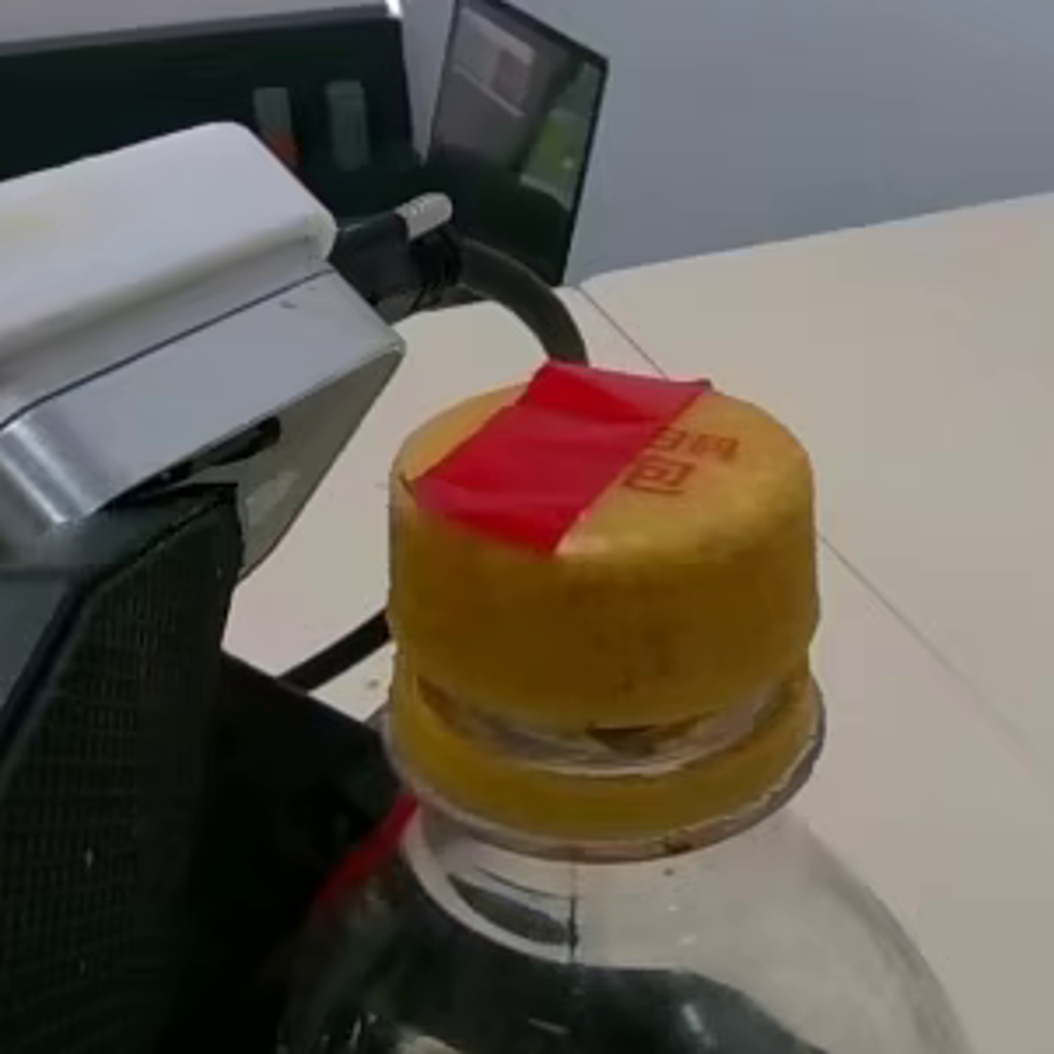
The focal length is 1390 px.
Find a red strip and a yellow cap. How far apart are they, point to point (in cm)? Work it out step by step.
Red strip: at (572, 432), depth ≈ 9.6 cm
Yellow cap: at (611, 684), depth ≈ 7.9 cm
Difference across the image ≈ 1.4 cm
Depth difference = 9.6 − 7.9 = 1.7 cm
Straight-line distance = √(difference across the image² + depth difference²) = √(1.4² + 1.7²) = 2.2 cm
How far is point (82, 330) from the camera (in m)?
0.100
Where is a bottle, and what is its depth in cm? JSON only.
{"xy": [597, 999], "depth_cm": 9.2}
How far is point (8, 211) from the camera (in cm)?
10.2
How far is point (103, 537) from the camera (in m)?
0.086
